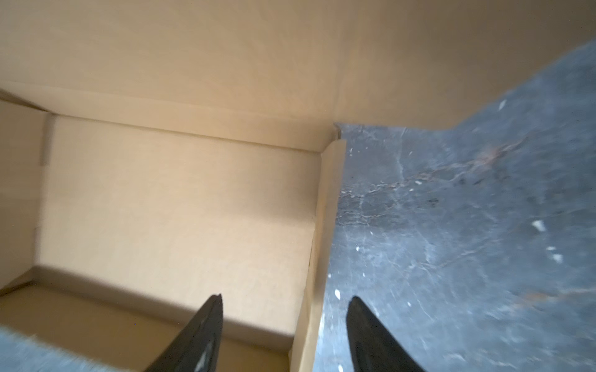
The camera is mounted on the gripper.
Looking at this photo, what's the depth of the matte brown paper box at (172, 150)? [cm] Reply in plain English. Answer: Measured from the camera, the matte brown paper box at (172, 150) is 19.0 centimetres away.
The matte brown paper box at (172, 150) — how much sideways and how much up or down to line up? [cm] Reply in plain English. Answer: Relative to where the gripper currently aims, the matte brown paper box at (172, 150) lies 10.0 centimetres left and 3.0 centimetres up.
